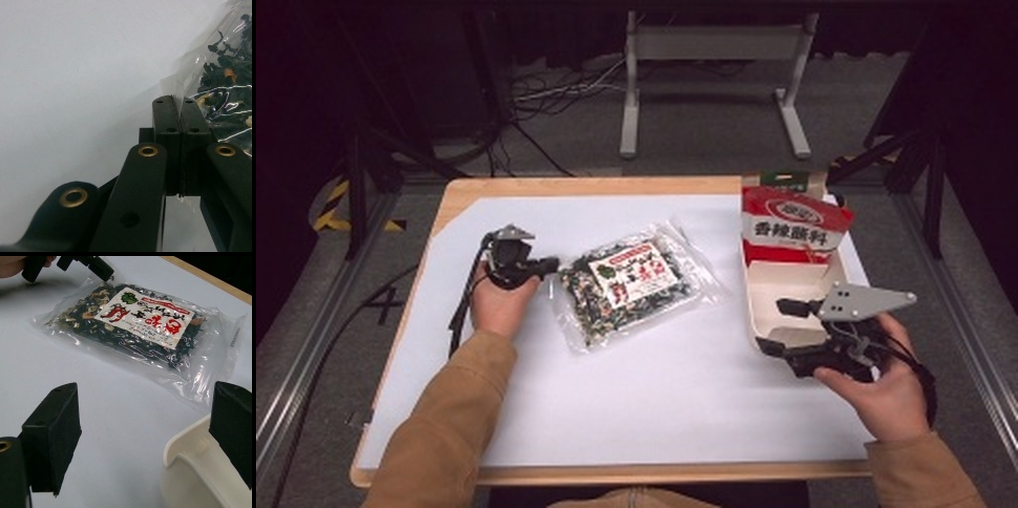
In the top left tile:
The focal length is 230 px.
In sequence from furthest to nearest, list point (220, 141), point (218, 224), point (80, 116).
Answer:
1. point (80, 116)
2. point (220, 141)
3. point (218, 224)

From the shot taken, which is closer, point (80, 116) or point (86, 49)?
point (80, 116)

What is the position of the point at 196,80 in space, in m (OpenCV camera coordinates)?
(0.039, -0.025, 0.121)

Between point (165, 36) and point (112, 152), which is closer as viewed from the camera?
point (112, 152)

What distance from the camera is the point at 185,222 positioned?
97mm

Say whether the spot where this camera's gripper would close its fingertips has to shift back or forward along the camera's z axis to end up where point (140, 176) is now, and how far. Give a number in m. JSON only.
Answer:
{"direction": "back", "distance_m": 0.041}

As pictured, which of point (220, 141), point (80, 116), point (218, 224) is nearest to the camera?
point (218, 224)

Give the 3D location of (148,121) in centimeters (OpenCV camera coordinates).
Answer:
(1.3, -0.3, 12.7)

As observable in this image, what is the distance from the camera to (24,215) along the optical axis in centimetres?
10.1

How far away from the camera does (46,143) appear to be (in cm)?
11.8

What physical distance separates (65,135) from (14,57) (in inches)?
2.45

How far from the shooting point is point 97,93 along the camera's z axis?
0.13 m

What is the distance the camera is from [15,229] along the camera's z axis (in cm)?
9.9

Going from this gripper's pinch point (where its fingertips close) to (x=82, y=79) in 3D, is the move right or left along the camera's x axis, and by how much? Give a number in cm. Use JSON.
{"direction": "left", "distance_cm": 4.5}

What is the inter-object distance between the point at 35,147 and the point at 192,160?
0.251 ft

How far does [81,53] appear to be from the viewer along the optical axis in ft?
0.49

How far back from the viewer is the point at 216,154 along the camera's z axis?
0.07 meters

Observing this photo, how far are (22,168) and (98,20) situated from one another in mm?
112

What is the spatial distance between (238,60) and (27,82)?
0.12 metres

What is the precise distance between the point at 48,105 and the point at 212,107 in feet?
0.28

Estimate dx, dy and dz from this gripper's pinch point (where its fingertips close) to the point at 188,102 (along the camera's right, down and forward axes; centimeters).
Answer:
(1.0, -0.7, -0.2)

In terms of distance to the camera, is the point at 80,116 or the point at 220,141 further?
the point at 80,116

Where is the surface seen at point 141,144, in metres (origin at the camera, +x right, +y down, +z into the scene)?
(0.006, 0.006, 0.080)

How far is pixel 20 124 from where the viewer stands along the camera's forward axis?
0.401ft

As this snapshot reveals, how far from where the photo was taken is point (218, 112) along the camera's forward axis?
108 mm

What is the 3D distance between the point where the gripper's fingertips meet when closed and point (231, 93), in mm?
36
